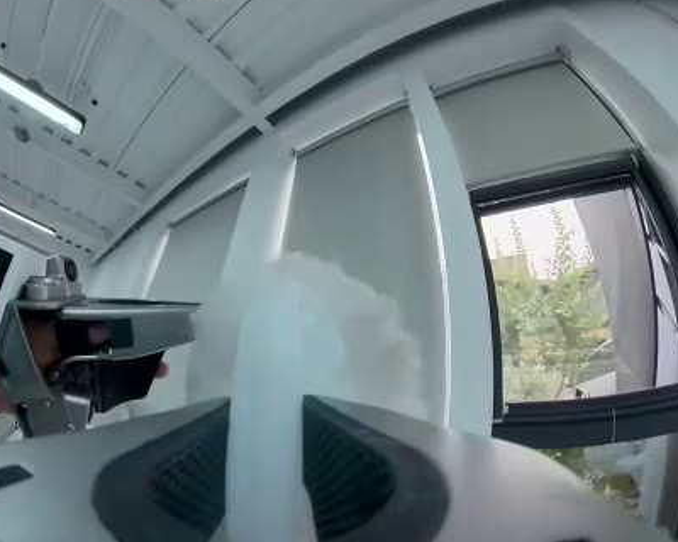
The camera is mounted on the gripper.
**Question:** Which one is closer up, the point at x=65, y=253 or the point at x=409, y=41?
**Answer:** point at x=409, y=41

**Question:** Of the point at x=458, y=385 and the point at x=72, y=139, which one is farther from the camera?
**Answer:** point at x=72, y=139

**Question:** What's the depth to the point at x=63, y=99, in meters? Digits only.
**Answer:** 1.02

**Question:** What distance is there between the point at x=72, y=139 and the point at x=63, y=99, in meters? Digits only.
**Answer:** 0.47

